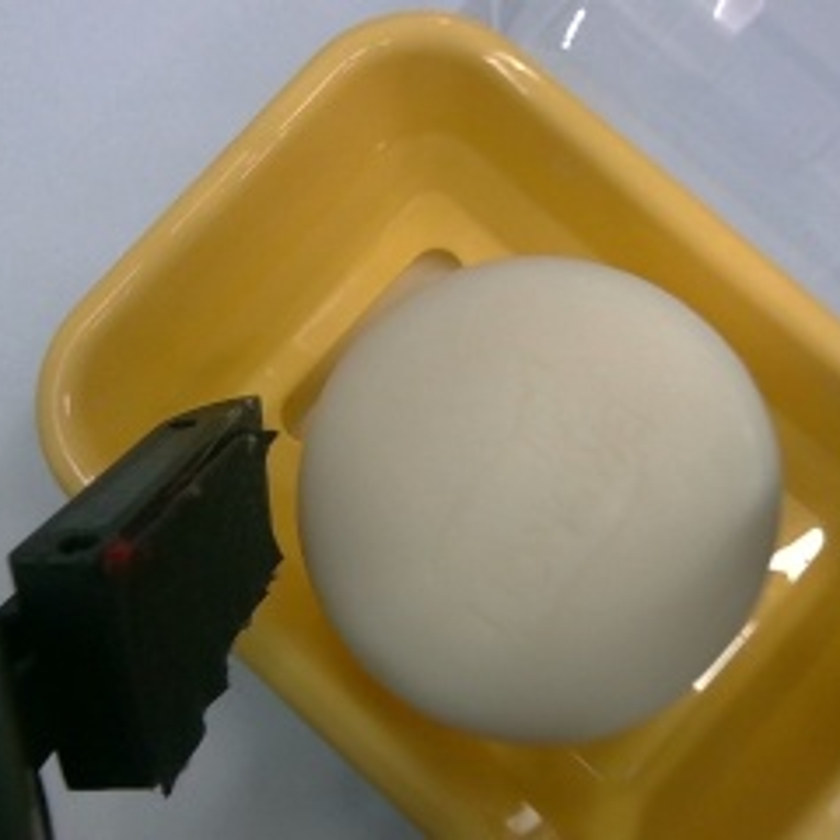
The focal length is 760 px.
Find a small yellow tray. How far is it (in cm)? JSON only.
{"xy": [208, 299], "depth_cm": 11.8}
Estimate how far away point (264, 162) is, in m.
0.110
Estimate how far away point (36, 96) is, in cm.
15.2
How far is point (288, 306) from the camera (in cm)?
13.0
